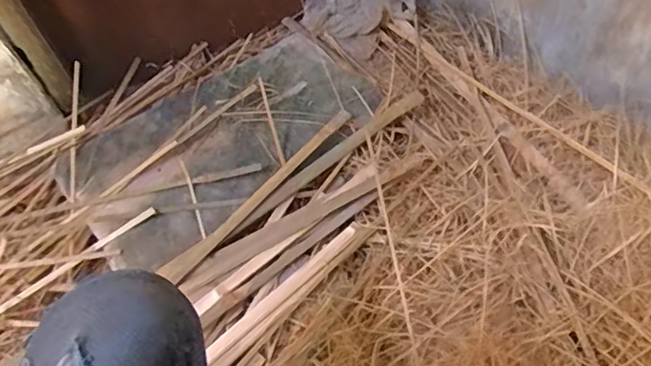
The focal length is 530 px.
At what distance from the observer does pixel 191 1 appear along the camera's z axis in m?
1.188

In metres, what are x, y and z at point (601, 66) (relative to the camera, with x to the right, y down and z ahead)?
(0.484, -0.204, 0.922)

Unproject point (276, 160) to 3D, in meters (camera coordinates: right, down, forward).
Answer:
(-0.087, -0.039, 0.945)

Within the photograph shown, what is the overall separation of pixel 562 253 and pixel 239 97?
2.088ft

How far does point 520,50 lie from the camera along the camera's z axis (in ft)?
3.526

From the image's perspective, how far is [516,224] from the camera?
2.714ft

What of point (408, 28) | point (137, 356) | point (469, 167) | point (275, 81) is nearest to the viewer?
point (137, 356)

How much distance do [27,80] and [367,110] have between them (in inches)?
24.80

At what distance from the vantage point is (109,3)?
1.105 m

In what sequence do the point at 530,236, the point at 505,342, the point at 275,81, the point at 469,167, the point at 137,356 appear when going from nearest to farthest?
1. the point at 137,356
2. the point at 505,342
3. the point at 530,236
4. the point at 469,167
5. the point at 275,81

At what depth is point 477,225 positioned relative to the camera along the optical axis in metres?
0.841

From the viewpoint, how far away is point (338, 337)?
2.707 ft

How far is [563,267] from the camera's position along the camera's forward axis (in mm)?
809

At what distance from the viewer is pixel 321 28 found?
50.80 inches

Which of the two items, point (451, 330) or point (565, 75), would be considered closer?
point (451, 330)

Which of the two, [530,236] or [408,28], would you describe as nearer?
[530,236]

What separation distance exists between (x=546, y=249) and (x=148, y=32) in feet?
3.012

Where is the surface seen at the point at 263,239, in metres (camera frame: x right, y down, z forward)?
(-0.104, 0.095, 0.895)

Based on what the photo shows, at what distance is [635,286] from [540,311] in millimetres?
133

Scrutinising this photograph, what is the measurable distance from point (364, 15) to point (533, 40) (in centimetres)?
39.7

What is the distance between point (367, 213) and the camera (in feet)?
3.014

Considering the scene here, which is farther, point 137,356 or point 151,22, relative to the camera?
point 151,22

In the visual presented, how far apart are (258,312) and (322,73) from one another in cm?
50.3
